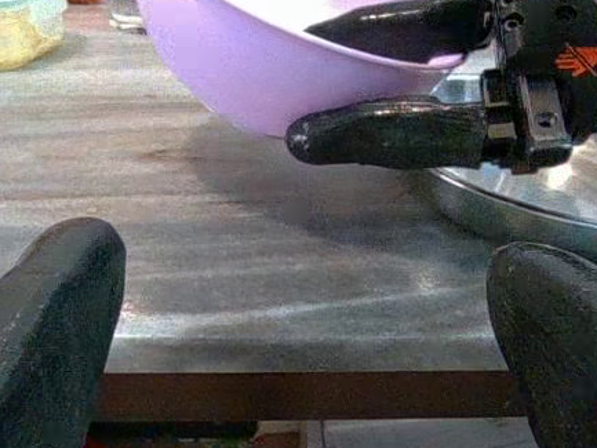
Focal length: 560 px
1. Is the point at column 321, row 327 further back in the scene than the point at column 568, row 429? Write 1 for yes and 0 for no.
1
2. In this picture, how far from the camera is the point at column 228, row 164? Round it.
26 cm
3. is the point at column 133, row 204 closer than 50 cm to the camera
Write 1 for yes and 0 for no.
1
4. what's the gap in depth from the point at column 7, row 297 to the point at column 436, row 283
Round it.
13 cm
